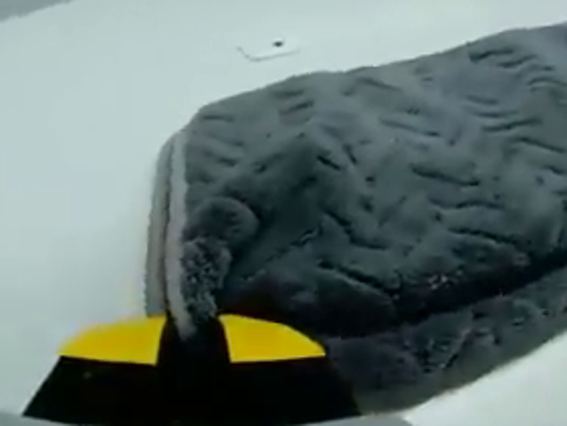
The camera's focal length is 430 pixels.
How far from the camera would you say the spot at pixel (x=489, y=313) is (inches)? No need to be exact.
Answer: 5 in
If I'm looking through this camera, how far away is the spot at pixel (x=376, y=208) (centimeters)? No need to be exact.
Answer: 15 cm
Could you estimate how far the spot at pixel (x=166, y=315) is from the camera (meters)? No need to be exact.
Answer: 0.12 m
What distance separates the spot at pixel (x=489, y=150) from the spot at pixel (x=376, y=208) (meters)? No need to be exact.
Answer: 0.06 m
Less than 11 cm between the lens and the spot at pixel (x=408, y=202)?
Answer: no
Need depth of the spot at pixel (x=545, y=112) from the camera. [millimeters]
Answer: 177 mm
